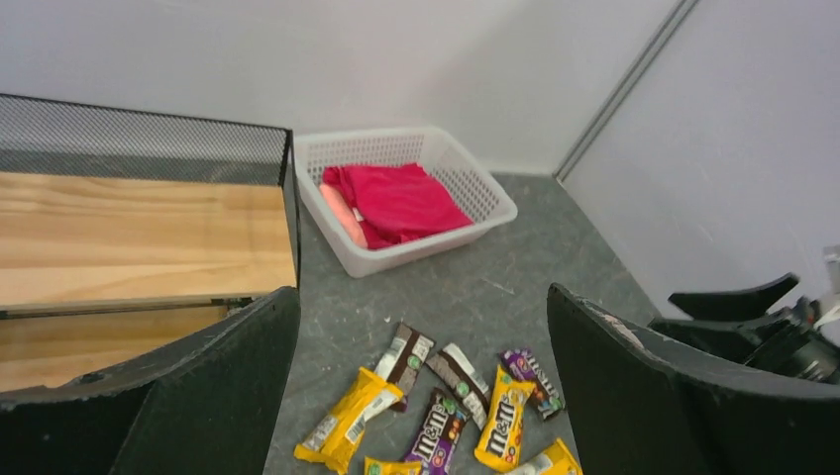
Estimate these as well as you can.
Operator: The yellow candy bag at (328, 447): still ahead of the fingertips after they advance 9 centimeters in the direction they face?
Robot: no
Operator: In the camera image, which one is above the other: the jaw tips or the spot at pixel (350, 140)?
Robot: the spot at pixel (350, 140)
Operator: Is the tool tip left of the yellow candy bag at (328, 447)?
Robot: no
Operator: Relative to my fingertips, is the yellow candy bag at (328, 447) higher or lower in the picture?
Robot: lower
